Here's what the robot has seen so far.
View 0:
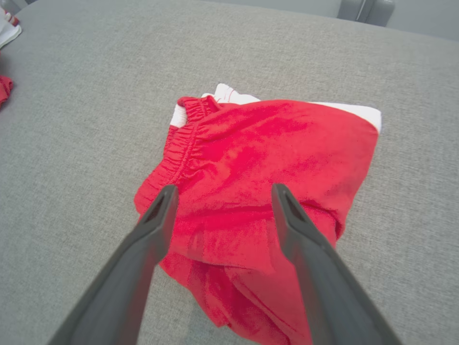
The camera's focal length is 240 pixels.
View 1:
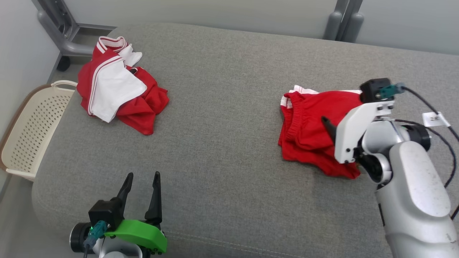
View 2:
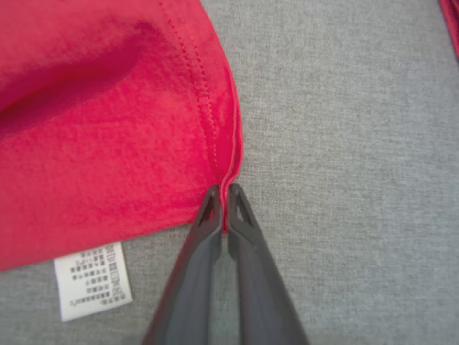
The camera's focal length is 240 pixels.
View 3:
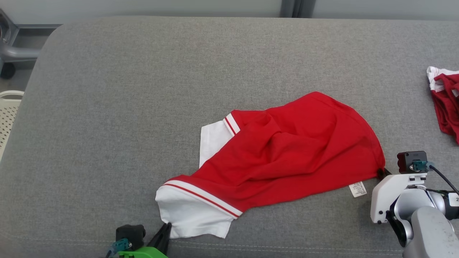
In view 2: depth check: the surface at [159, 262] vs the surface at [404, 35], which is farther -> The surface at [404, 35].
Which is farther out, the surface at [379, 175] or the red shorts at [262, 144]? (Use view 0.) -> I'd go with the surface at [379, 175].
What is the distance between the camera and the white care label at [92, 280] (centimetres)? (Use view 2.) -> The depth is 8.6 cm.
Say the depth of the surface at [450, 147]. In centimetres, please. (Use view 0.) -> I'd estimate 21.0 cm.
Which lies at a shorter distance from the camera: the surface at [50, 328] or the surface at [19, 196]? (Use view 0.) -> That's the surface at [50, 328].
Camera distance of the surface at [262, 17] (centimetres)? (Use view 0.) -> About 30.6 cm from the camera.
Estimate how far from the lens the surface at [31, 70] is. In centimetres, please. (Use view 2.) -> The surface at [31, 70] sits about 7.4 cm away.
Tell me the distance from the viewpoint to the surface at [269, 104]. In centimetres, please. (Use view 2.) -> I'd estimate 10.9 cm.
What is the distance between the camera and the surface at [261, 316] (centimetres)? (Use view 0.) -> About 15.3 cm from the camera.
